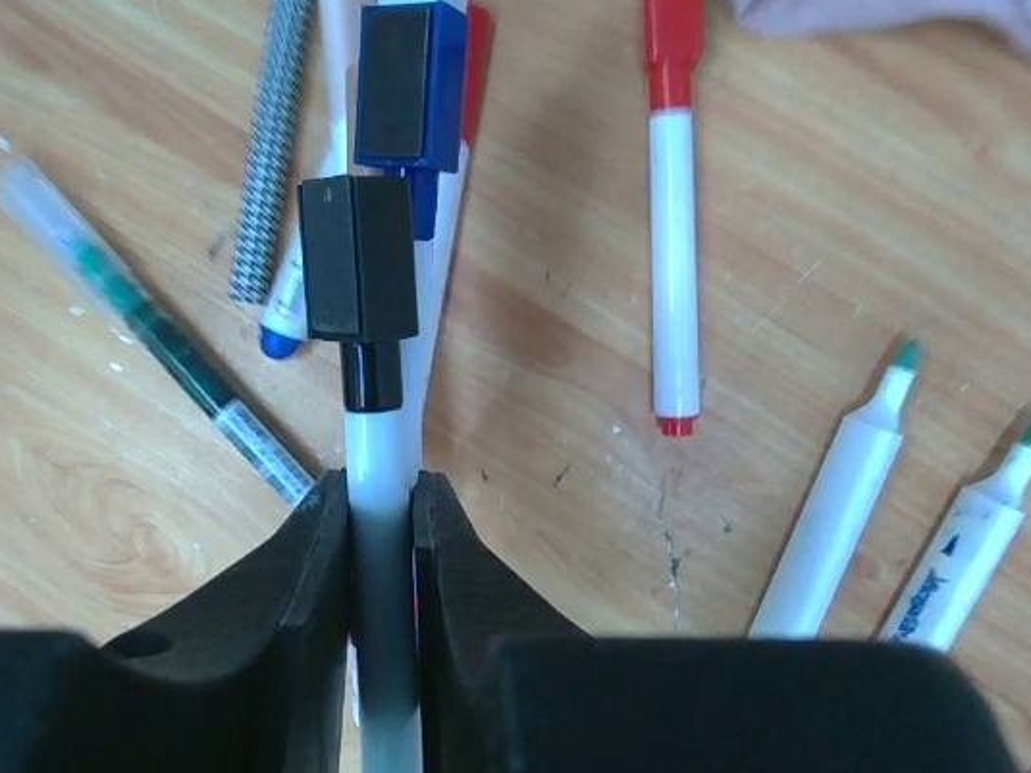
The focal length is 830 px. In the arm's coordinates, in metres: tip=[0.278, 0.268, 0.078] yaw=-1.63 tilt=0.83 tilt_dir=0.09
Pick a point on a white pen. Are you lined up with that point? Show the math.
White pen: pixel (374, 428)
Where the gripper would land if lowered vertically: (433, 451)
Offset right in the picture ≈ 0.004 m
Offset up in the picture ≈ 0.014 m
Picture right, in the arm's axes = (cos(yaw), sin(yaw)) = (cos(-1.63), sin(-1.63)) = (-0.059, -0.998)
Picture up, in the arm's axes = (-sin(yaw), cos(yaw)) = (0.998, -0.059)
Move = offset right × picture right + offset up × picture up = 0.004 × (-0.059, -0.998) + 0.014 × (0.998, -0.059) = (0.014, -0.005) m
Goal = tip + move = (0.278, 0.268) + (0.014, -0.005) = (0.292, 0.263) m
Length of the move = √(0.014² + (-0.005)²) = 0.015 m
Lined up (within 0.02 m)? 0.015 < 0.02, so yes
